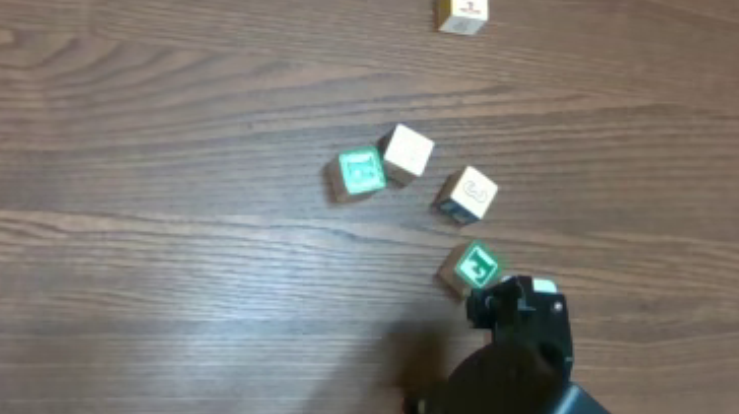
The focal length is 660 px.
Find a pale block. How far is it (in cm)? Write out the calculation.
Position in the image: (405, 145)
Endpoints: (392, 177), (414, 133)
Size in pixels = √((414 - 392)² + (177 - 133)²) = 49 px
Actual size ≈ 3.5 cm
Distance from the camera = focal length × actual size / size in pixels = 660 × 3.5 / 49 = 47.1 cm
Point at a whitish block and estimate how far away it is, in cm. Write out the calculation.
Position in the image: (463, 3)
Endpoints: (437, 7), (488, 7)
Size in pixels = 488 - 437 = 51 px
Actual size ≈ 3.9 cm
Distance from the camera = focal length × actual size / size in pixels = 660 × 3.9 / 51 = 50.5 cm
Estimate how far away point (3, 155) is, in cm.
42.4
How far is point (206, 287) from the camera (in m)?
0.450
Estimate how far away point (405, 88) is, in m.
0.516
